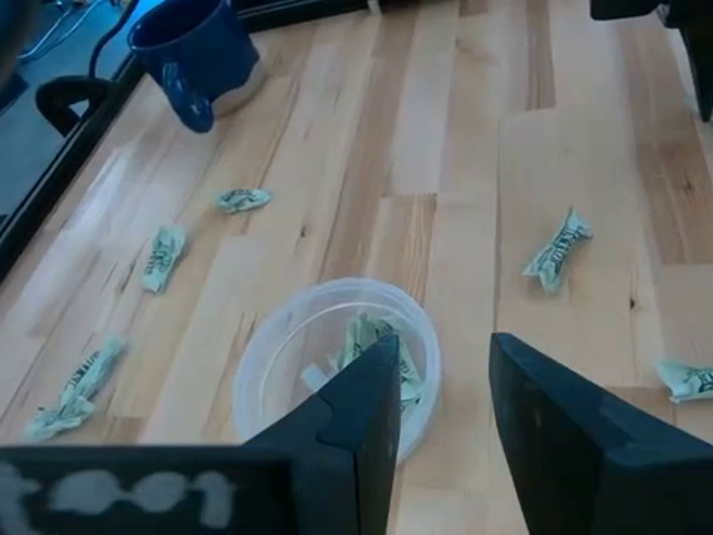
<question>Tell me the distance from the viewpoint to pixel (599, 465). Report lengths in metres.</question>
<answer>0.057 metres or so.</answer>
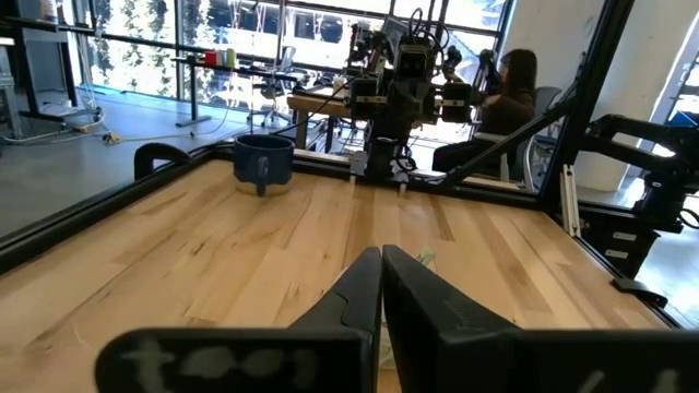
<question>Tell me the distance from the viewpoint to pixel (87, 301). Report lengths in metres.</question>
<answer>0.327 metres or so.</answer>
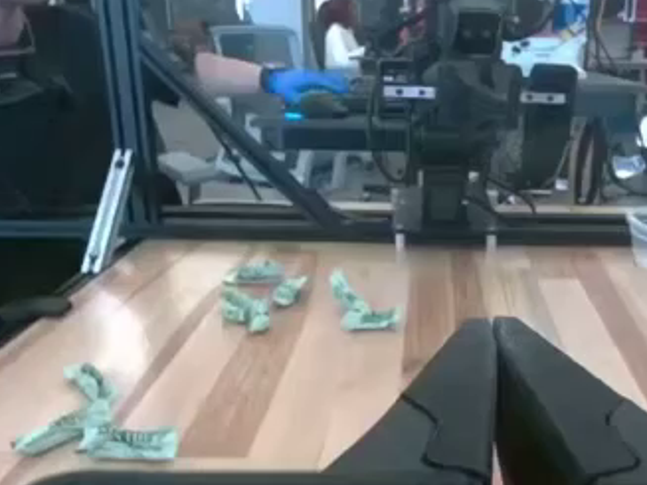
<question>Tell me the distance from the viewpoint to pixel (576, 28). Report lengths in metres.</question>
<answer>1.446 metres or so.</answer>
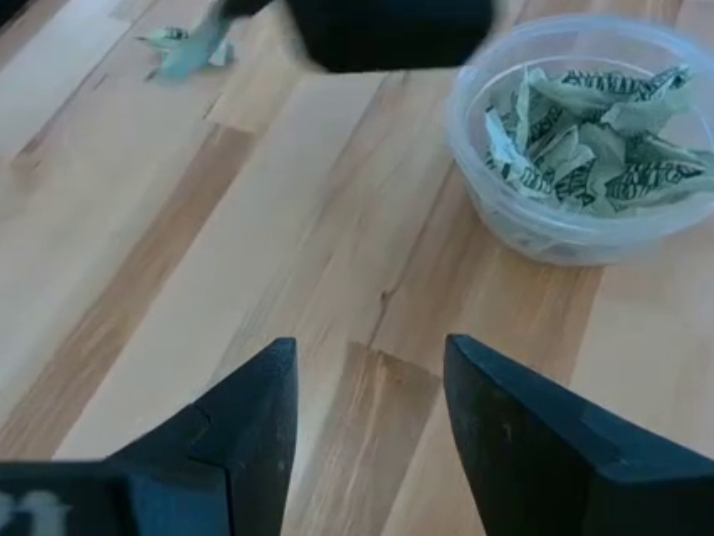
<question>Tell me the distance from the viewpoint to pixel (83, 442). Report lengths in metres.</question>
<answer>0.215 metres or so.</answer>
